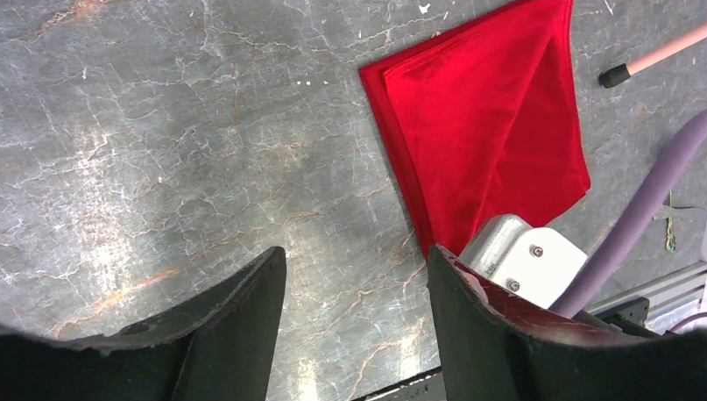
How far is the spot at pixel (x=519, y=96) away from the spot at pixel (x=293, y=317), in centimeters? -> approx 29 centimeters
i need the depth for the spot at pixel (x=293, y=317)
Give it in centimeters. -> Looks like 31 centimeters.
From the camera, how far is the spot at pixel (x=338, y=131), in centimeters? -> I'd say 30 centimeters.
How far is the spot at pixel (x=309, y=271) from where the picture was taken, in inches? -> Around 12 inches.
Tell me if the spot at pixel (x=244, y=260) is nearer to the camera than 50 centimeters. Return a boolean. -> True
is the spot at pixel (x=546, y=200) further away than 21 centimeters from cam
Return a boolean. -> True
